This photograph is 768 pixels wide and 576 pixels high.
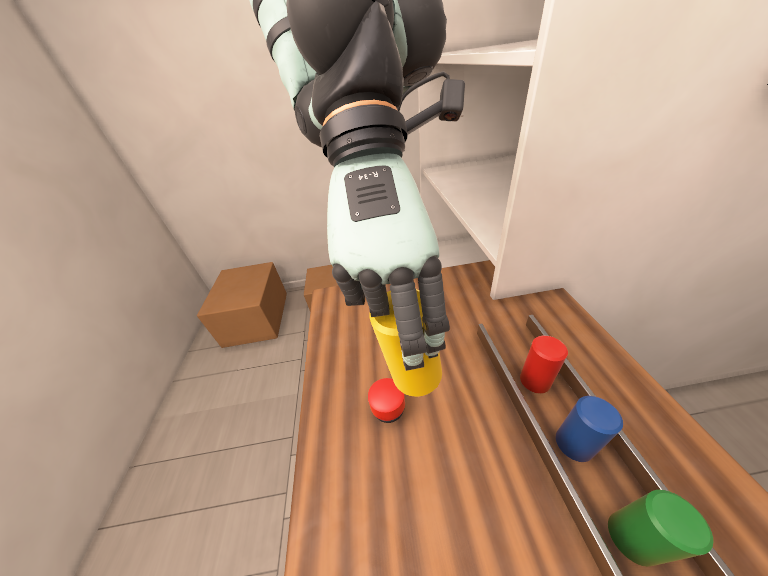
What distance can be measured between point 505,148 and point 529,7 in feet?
1.53

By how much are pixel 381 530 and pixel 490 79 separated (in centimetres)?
145.9

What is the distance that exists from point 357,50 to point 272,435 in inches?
59.22

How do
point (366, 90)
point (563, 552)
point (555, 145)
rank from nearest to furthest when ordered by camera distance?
point (366, 90), point (563, 552), point (555, 145)

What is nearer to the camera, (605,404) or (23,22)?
(605,404)

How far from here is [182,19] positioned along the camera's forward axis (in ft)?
3.99

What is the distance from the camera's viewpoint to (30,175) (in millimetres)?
1077

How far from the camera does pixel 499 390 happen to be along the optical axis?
1.808 ft

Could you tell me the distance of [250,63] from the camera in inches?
52.63

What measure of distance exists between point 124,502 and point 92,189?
4.621 ft

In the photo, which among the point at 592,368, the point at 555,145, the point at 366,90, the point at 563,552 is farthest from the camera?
the point at 592,368

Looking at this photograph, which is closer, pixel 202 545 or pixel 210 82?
pixel 202 545

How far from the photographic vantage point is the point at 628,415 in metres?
0.49

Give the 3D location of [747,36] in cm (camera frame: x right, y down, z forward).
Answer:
(57.6, -39.9, 44.0)

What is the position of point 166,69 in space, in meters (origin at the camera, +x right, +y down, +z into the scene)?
(-1.028, -1.032, 1.310)

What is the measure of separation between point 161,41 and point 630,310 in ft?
7.08

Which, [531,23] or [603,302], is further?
[531,23]

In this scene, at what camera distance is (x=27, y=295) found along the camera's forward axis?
1.00 m

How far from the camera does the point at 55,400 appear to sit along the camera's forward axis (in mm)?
1034

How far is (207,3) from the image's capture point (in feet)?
3.93

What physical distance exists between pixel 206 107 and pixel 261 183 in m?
0.43

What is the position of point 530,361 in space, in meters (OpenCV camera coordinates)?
(0.269, 0.135, 0.510)

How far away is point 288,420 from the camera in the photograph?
135.7 cm
